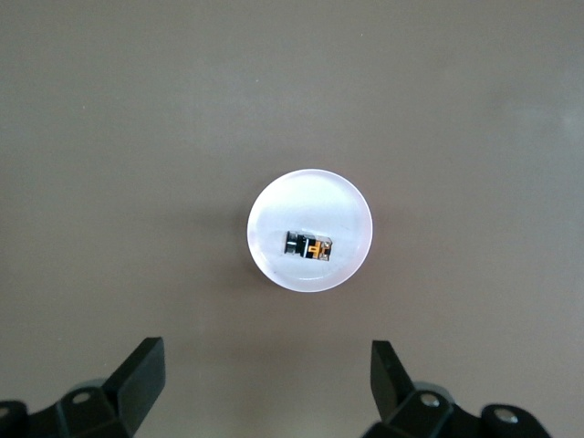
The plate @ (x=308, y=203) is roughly 18cm across.
